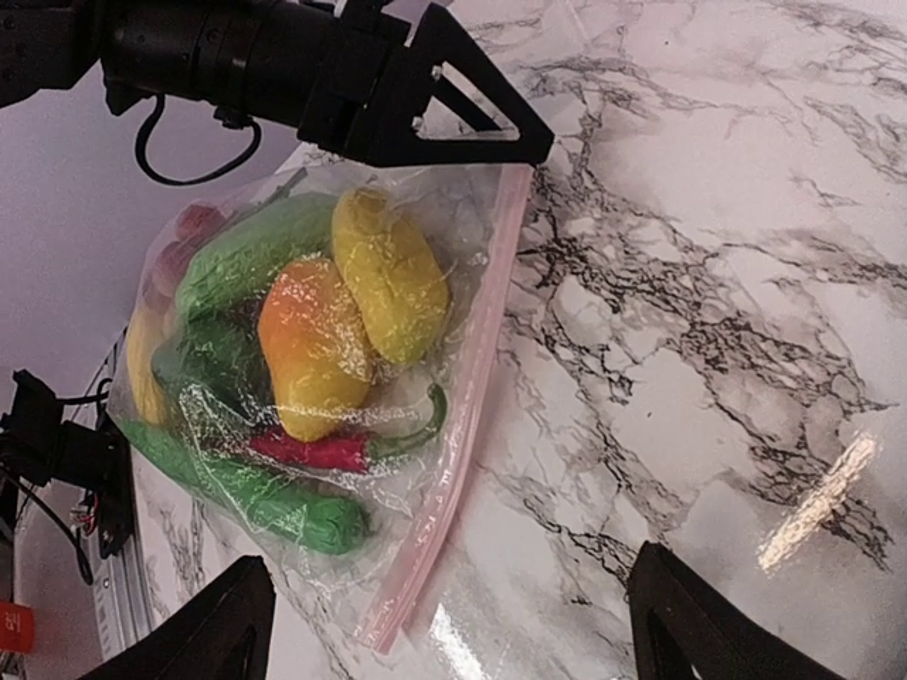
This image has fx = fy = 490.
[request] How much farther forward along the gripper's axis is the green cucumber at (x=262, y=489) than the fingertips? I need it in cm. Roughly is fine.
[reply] 11
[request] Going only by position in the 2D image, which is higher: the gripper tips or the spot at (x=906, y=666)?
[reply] the gripper tips
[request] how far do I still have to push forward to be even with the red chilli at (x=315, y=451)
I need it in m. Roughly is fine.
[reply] 0.12
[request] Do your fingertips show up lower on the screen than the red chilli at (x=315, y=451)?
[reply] yes
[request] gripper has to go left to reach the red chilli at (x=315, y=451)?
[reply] yes
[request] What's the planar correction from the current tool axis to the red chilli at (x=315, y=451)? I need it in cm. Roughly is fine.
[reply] left: 7 / down: 7
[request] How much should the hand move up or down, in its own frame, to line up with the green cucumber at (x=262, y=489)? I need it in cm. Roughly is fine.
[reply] down: 8
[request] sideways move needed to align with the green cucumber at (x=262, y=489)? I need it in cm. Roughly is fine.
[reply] left: 9
